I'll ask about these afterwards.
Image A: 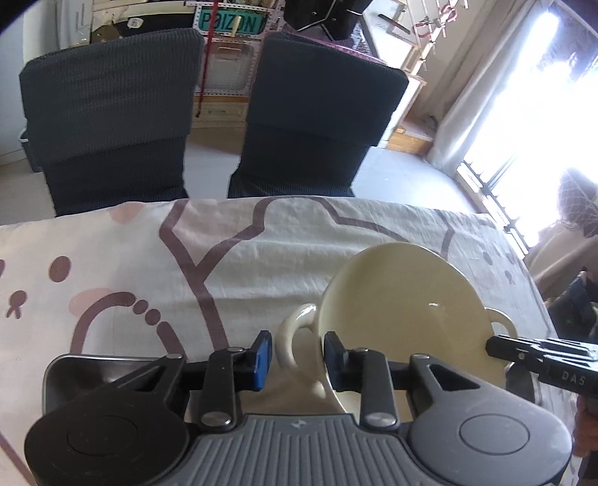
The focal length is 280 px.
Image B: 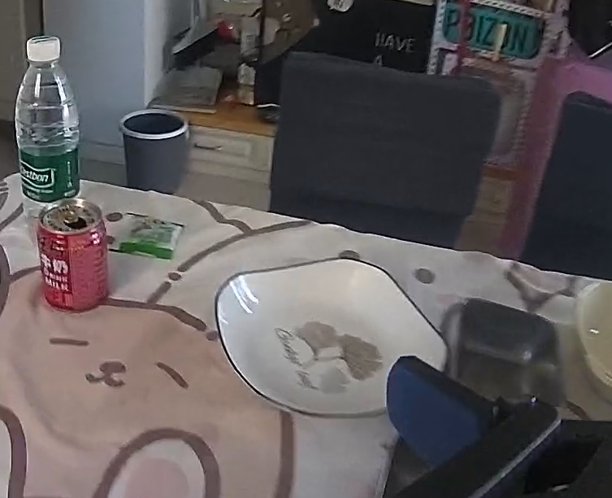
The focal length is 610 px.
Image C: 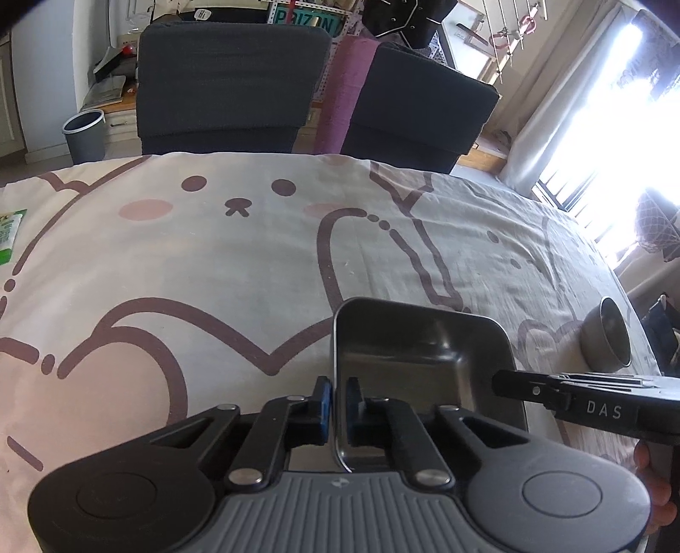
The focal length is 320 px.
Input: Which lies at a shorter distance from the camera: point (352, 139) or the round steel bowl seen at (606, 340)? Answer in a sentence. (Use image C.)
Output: The round steel bowl seen at (606, 340) is in front.
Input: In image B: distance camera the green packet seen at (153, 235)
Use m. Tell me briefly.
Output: 0.676 meters, roughly.
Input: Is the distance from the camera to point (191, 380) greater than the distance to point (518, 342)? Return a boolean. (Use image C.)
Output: false
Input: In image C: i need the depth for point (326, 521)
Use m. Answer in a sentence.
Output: The depth is 0.047 meters.
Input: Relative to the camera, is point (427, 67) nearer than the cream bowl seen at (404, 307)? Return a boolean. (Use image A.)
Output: false
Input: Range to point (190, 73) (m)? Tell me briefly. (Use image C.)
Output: Close to 0.429 meters.
